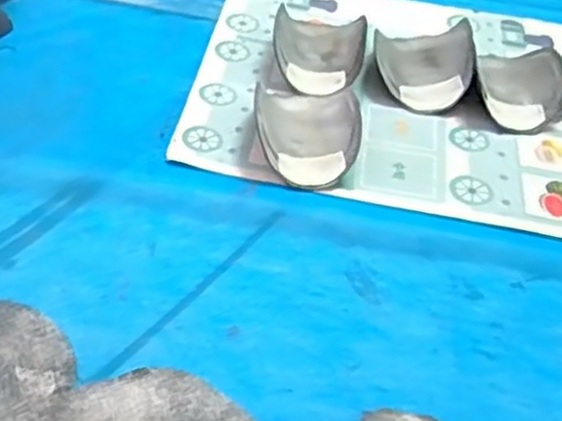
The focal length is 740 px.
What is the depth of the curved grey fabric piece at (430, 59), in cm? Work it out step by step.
Endpoints: (375, 61), (475, 61)
Physical size ≈ 10.8 cm
Apparent size = 475 − 375 = 100 px
Distance from the camera = focal length × physical size / apparent size = 740 × 10.8 / 100 = 79.9 cm
